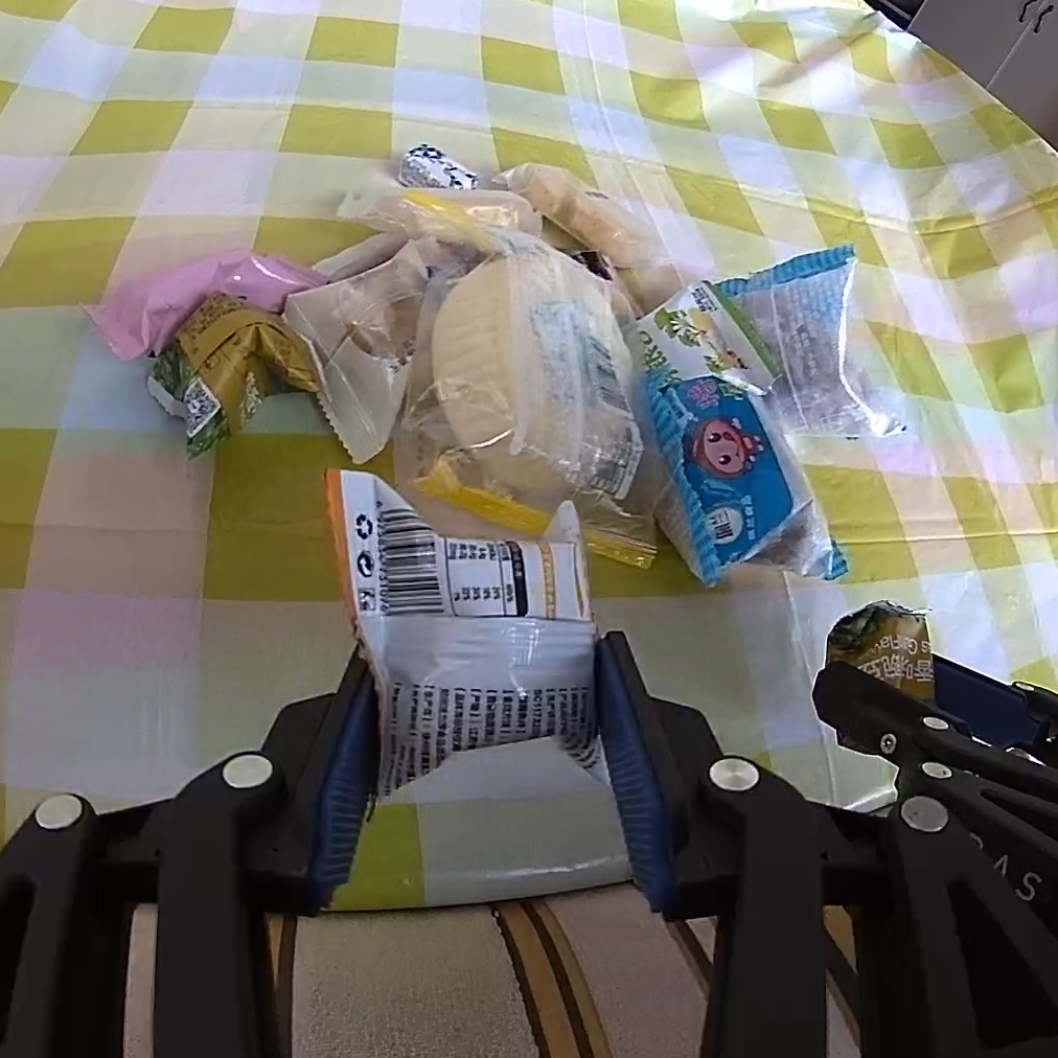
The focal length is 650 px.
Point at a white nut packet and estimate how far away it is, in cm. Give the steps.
Location: (477, 636)
Edges: (357, 634), (589, 601)
Size in the image = sqrt((589 - 357)^2 + (634 - 601)^2) = 234 px
True size: about 4.1 cm
Depth = focal length * true size / size in the image = 650 * 4.1 / 234 = 11.4 cm
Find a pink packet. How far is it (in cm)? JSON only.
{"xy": [139, 315], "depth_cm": 16.4}
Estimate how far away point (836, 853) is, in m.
0.064
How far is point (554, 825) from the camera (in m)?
0.157
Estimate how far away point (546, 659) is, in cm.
10.8
